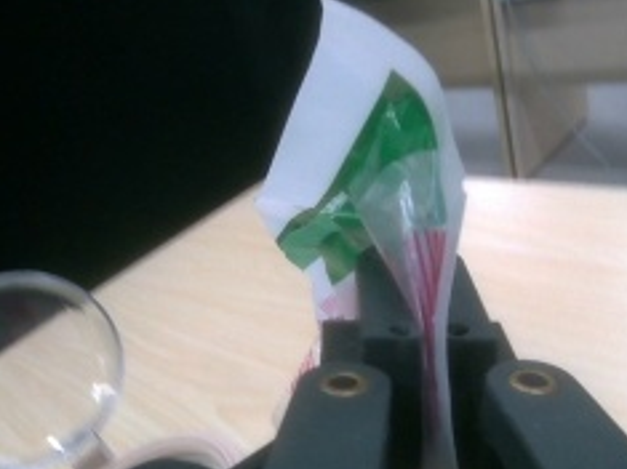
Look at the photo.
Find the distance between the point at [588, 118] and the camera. Approx. 72.2 inches
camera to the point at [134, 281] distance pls Approx. 24.4 inches
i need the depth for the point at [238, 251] Approx. 23.8 inches
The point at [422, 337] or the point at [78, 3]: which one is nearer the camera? The point at [422, 337]
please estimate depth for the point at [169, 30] Approx. 48.5 inches
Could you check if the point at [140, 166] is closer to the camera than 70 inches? Yes
